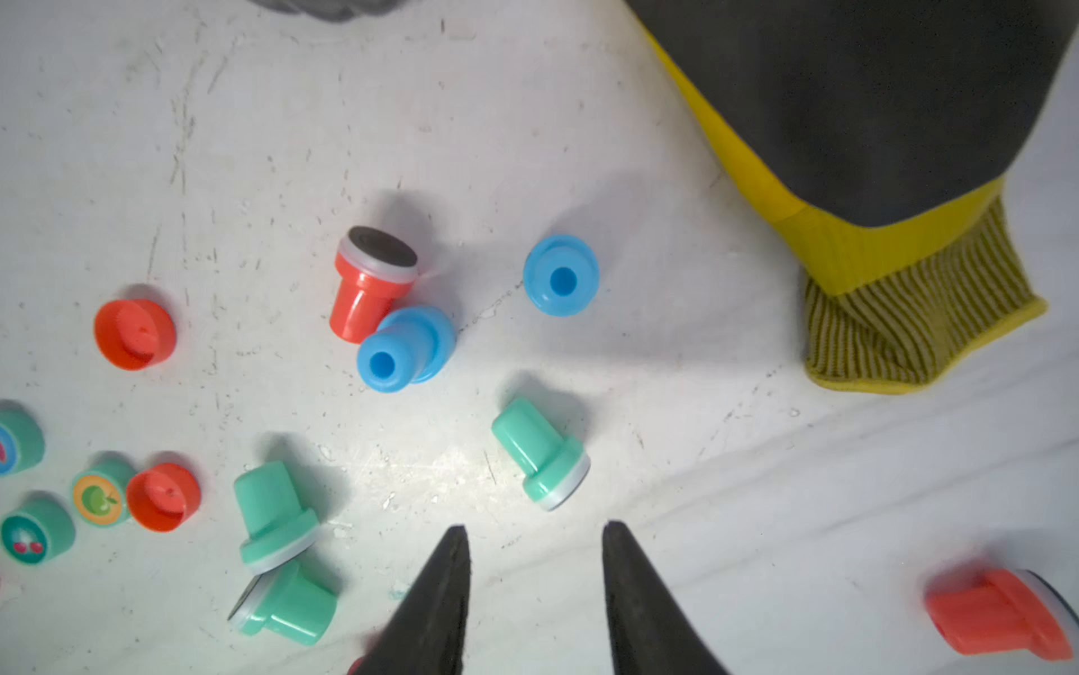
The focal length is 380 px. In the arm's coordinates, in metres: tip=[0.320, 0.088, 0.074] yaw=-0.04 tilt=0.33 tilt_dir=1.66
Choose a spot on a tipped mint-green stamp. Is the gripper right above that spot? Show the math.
Tipped mint-green stamp: pixel (540, 453)
Where the gripper would land: (540, 468)
Error right in the picture ≈ -0.001 m
Error up in the picture ≈ 0.004 m
Picture right, in the arm's axes = (cos(yaw), sin(yaw)) = (cos(-0.04), sin(-0.04)) = (0.999, -0.040)
Picture up, in the arm's axes = (-sin(yaw), cos(yaw)) = (0.040, 0.999)
Move = error right · picture right + error up · picture up = -0.001 · (0.999, -0.040) + 0.004 · (0.040, 0.999) = (-0.001, 0.004) m
Target = tip + move = (0.320, 0.088) + (-0.001, 0.004) = (0.319, 0.092) m
Distance to move = √((-0.001)² + 0.004²) = 0.004 m
Lined up (within 0.02 m)? 0.004 < 0.02, so yes
